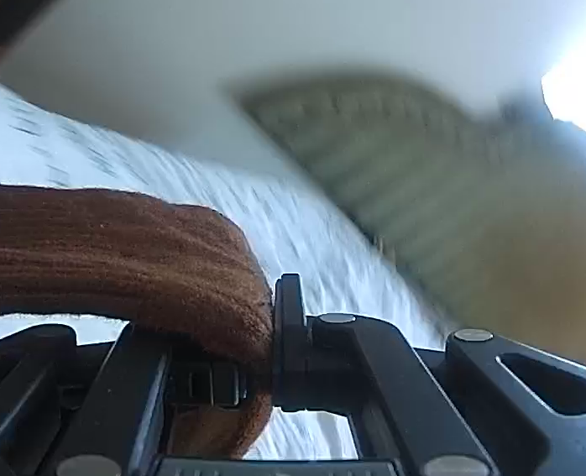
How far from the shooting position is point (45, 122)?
365 millimetres

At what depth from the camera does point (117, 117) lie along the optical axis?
110.3cm

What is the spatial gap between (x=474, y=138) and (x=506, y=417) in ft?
4.04

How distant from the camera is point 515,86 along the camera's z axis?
123.6 centimetres

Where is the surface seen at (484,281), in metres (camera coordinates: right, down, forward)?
(0.478, 0.118, 1.519)

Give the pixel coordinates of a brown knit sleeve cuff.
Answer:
(49, 253)

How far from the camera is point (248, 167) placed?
122.4 centimetres

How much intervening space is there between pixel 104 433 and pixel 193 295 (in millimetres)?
33

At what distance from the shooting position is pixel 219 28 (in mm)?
1034

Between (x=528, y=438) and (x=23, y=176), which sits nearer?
(x=528, y=438)

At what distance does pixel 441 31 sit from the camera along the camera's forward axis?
1.12m

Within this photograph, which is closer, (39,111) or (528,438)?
(528,438)

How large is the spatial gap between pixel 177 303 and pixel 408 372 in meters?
0.04

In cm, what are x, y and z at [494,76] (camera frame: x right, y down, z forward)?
(41.6, -32.1, 120.9)

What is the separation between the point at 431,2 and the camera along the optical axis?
1.08 metres

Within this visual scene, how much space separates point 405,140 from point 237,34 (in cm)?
39.2

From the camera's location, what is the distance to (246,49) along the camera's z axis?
3.504ft

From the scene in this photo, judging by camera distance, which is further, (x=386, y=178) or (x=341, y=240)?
(x=386, y=178)
